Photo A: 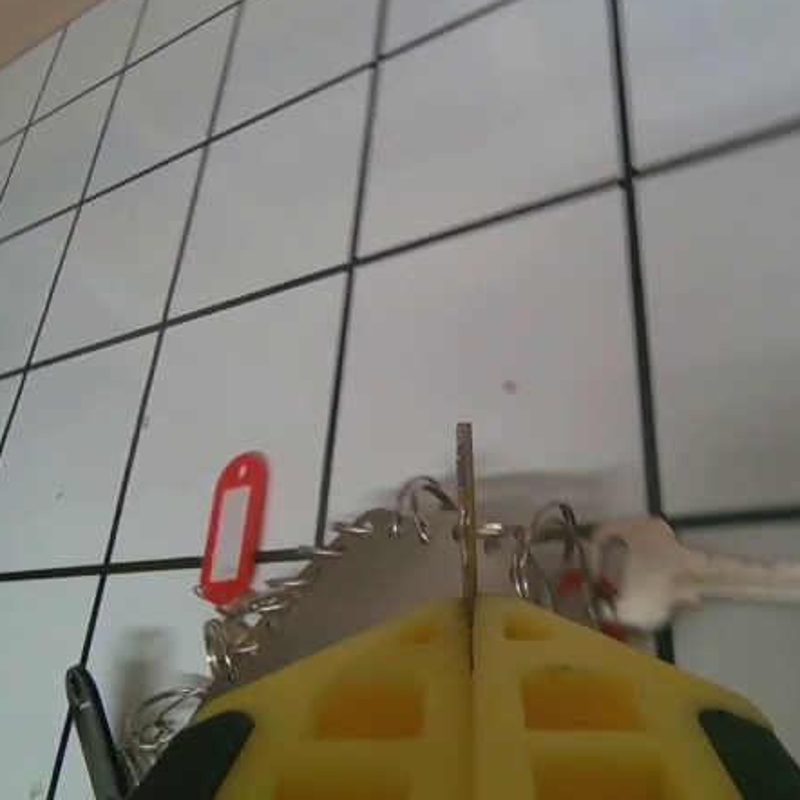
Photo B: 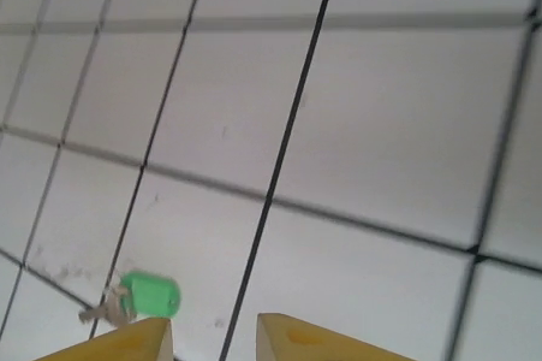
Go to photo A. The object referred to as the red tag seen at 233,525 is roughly 48 mm long.
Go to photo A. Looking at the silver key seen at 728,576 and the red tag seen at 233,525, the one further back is the red tag.
